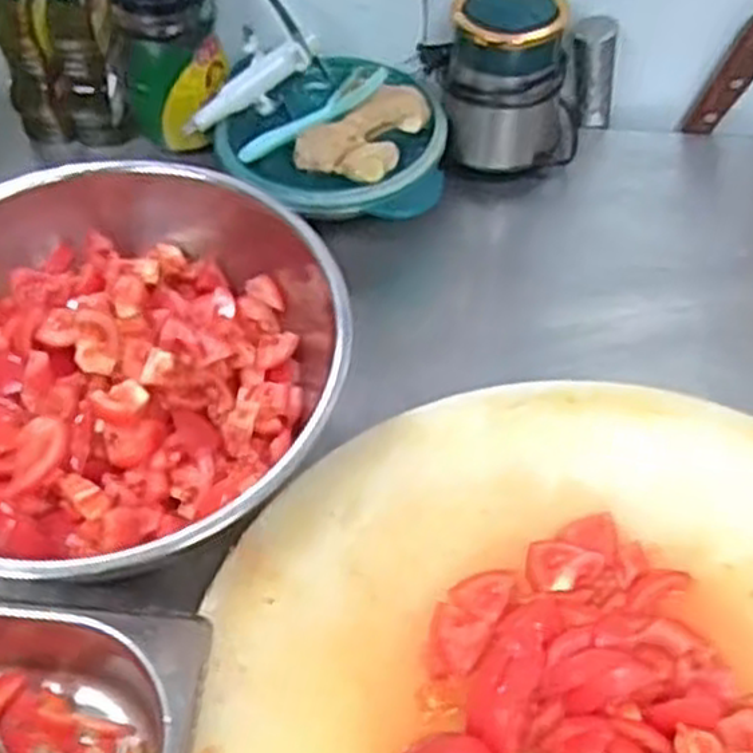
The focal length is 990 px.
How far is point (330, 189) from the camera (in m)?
0.769
